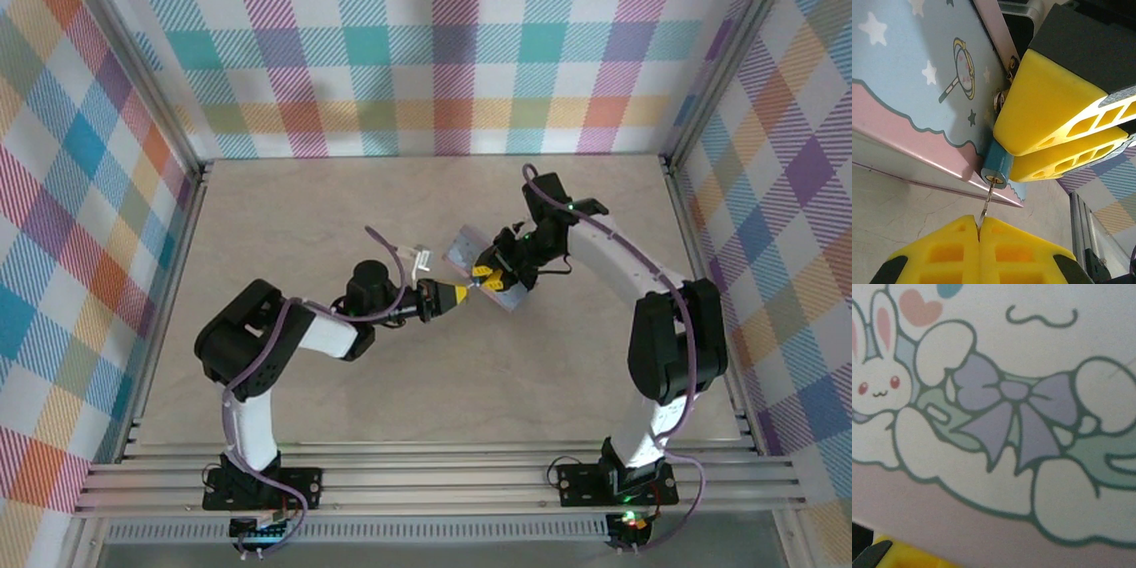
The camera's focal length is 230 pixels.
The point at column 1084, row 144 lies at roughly 4 inches from the camera.
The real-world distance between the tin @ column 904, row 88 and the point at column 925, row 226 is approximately 7 inches.
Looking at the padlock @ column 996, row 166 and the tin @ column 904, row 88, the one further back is the padlock.
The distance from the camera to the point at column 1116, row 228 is 27 inches.
